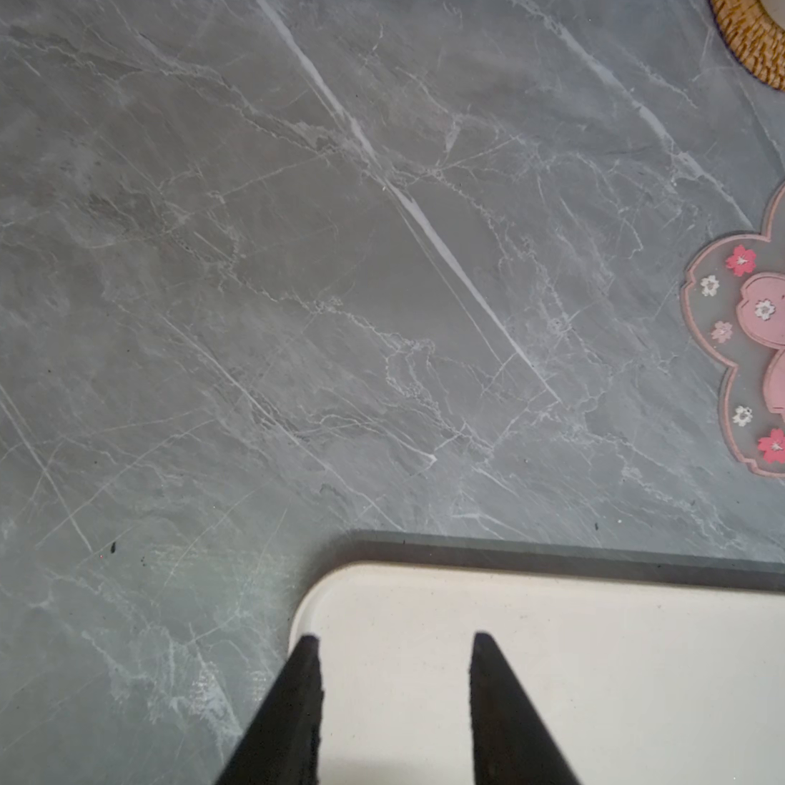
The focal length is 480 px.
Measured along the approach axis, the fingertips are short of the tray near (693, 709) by 3 in.
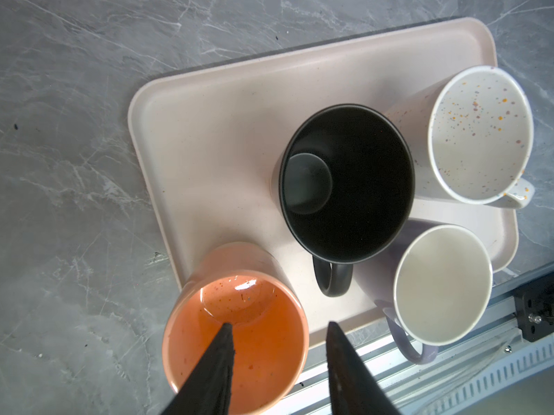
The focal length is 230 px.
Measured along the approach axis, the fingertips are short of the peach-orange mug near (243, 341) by 3 in.
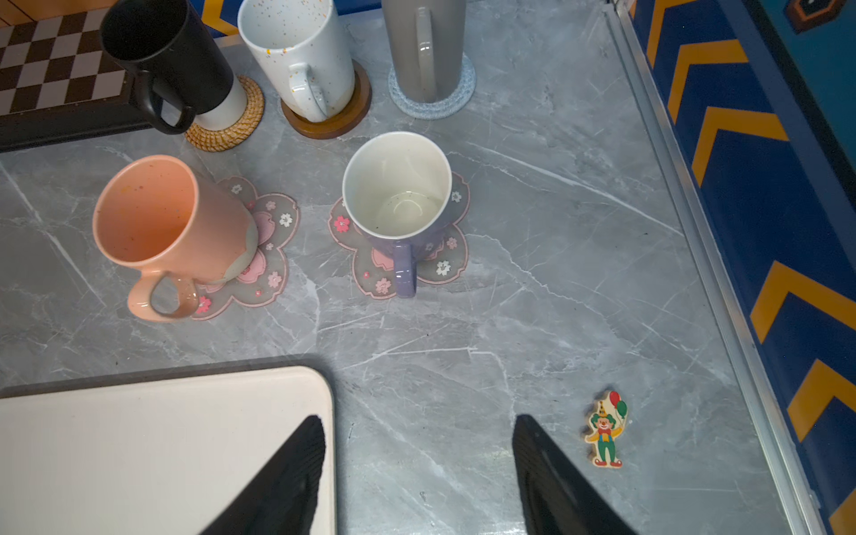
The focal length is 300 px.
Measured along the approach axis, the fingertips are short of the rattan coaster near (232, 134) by 13 in.
